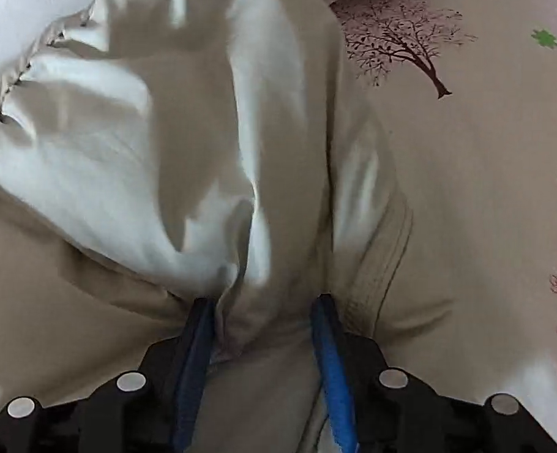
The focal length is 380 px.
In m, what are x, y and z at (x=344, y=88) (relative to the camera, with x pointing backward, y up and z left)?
(-0.113, 0.043, -0.021)

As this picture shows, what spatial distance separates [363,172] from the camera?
0.11 m

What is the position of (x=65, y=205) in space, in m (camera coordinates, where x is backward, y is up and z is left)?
(-0.109, 0.007, 0.069)

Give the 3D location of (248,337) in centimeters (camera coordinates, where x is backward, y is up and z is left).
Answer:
(-10.8, -3.3, 0.9)

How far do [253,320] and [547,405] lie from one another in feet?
0.37

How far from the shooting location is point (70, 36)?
111 mm

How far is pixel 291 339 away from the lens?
0.375 feet

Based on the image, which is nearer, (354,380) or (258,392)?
(354,380)

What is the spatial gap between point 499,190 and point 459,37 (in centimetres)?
12.4

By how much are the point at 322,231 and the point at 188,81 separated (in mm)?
60

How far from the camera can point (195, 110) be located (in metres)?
0.10

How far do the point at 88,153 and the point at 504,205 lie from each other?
0.17m

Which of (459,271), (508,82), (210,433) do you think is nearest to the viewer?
(210,433)

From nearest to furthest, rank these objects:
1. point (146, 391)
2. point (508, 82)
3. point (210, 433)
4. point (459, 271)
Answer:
point (146, 391)
point (210, 433)
point (459, 271)
point (508, 82)

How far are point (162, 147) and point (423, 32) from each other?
206 mm

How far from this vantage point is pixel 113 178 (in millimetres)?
101

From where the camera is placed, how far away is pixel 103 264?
0.12m

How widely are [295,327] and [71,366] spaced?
73mm

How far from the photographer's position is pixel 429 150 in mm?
174

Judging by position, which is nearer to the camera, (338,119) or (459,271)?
(338,119)

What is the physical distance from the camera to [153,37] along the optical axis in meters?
0.10

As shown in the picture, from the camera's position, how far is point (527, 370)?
111mm

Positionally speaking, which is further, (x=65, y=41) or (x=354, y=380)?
(x=65, y=41)
